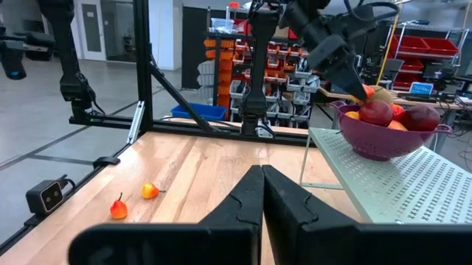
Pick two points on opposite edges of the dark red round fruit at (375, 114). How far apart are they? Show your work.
Actual size ≈ 4.0 cm
Edge pixels: (373, 124), (379, 99)
Size in the image = sqrt((379 - 373)^2 + (124 - 99)^2) = 26 px
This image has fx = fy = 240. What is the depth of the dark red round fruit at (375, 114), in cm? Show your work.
Distance = focal length * actual size / size in the image = 240 * 4.0 / 26 = 36.9 cm
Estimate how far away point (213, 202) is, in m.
0.510
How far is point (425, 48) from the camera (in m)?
4.681
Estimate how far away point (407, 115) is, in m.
0.378
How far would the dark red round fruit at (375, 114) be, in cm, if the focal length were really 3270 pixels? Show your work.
Distance = focal length * actual size / size in the image = 3270 * 4.0 / 26 = 503.1 cm
